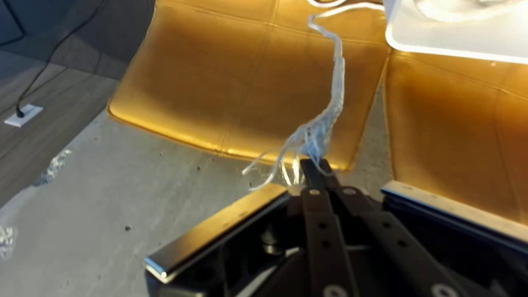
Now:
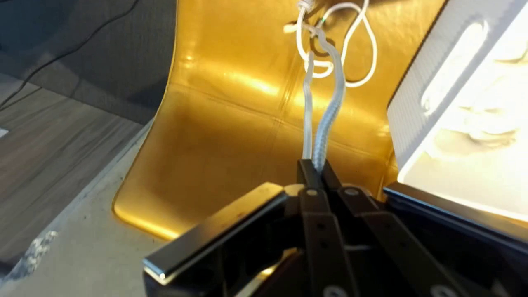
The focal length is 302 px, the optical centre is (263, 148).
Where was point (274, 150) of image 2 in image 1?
[267, 52]
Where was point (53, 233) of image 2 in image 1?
[68, 151]
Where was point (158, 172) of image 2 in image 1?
[150, 77]
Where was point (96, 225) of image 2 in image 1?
[106, 144]
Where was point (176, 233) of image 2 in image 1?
[170, 127]
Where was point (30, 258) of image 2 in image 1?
[49, 171]
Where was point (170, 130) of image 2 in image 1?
[160, 41]
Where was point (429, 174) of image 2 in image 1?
[425, 33]
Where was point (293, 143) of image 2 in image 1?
[287, 46]
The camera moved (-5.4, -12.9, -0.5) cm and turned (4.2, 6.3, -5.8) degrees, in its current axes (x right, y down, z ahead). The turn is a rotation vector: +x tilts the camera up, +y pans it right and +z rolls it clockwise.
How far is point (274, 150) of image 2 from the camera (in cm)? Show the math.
Match in image 1: (267, 52)
Lens distortion: small
Without the rotation = (267, 52) rotated by (-4.2, -6.3, 5.8) degrees = (242, 75)
Disparity in y = 75 - 150 = -75 px
Pixels from centre = 75 - 148 = -73 px
Depth = (focal length * move down - pixels from centre * move ahead) / disparity = (302 * (-12.9) - (-73) * (-0.5)) / (-75) = (-3895.8 - 36.5) / (-75) = -3932.3 / (-75) = 52.4 cm
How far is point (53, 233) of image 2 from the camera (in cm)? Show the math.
Match in image 1: (68, 151)
Lens distortion: small
Without the rotation = (68, 151) rotated by (-4.2, -6.3, 5.8) degrees = (17, 151)
Disparity in y = 151 - 233 = -82 px
Pixels from centre = 151 - 148 = 3 px
Depth = (focal length * move down - pixels from centre * move ahead) / disparity = (302 * (-12.9) - 3 * (-0.5)) / (-82) = (-3895.8 - (-1.5)) / (-82) = -3894.3 / (-82) = 47.5 cm
